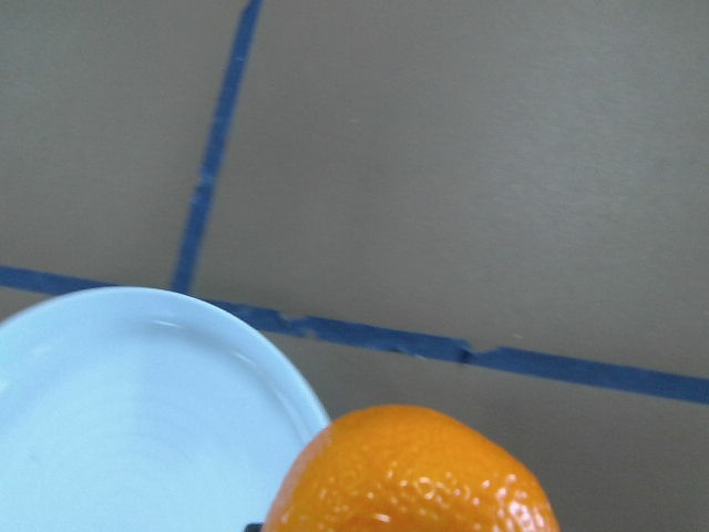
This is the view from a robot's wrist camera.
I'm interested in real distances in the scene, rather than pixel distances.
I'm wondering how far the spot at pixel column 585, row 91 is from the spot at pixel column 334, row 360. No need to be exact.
It comes to 17 cm.
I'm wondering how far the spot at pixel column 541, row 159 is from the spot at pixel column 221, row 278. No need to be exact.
It comes to 16 cm.
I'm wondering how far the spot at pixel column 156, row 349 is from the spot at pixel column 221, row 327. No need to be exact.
It comes to 3 cm.
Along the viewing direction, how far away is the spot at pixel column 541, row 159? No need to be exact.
It's 23 cm away.
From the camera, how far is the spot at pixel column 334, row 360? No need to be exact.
About 22 cm from the camera.
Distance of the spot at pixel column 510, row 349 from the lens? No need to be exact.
Depth: 22 cm.
